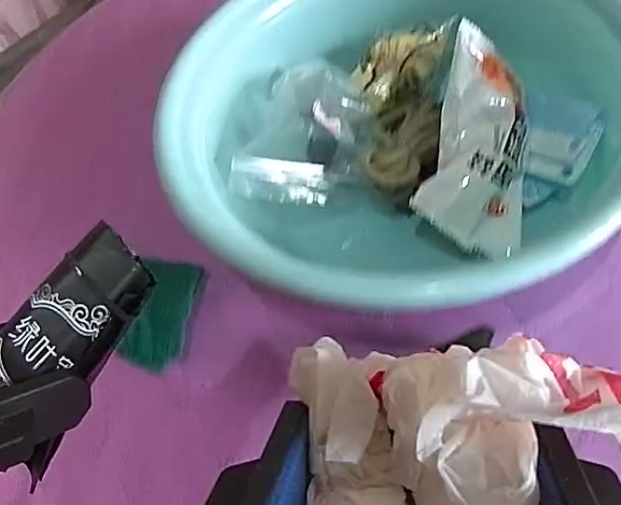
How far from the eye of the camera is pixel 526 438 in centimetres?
8.8

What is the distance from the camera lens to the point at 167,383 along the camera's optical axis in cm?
32.5

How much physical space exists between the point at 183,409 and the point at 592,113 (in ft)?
0.942

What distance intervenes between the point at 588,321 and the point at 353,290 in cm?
14.6

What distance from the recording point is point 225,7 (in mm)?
335

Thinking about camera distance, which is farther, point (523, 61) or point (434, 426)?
point (523, 61)

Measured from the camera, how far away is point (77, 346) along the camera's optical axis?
0.147 m

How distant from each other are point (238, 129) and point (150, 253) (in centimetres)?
10.1

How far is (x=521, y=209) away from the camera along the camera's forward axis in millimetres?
318

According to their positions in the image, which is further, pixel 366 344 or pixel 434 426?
pixel 366 344

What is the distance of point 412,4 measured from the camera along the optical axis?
1.197 ft

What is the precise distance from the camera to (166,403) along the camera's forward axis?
0.318 meters

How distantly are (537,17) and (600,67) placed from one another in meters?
0.062

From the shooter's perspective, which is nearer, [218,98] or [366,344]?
[366,344]

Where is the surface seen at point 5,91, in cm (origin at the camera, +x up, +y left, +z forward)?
(16.0, 31.5, 50.6)

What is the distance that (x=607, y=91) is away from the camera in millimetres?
282

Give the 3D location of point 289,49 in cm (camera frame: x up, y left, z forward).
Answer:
(13.6, 1.8, 37.1)
